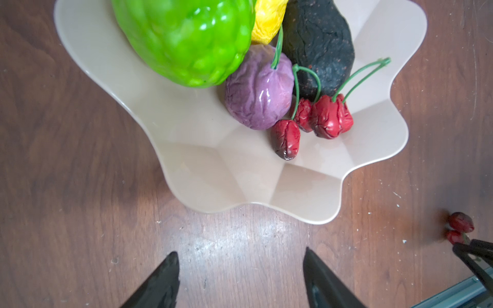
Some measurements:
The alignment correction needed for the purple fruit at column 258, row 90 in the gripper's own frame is 1.3 cm to the right and 7.3 cm up.
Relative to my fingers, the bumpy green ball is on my left.
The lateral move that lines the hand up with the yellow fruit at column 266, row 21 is 2.0 cm to the right.
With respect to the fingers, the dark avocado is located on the right.
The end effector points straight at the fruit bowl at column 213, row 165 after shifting 2.0 cm to the left and 2.7 cm up.
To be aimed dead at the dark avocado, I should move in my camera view up.
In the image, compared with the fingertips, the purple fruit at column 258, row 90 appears higher.
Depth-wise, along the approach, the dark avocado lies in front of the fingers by 9.1 cm.
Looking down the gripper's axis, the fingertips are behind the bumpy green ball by 3.4 cm.
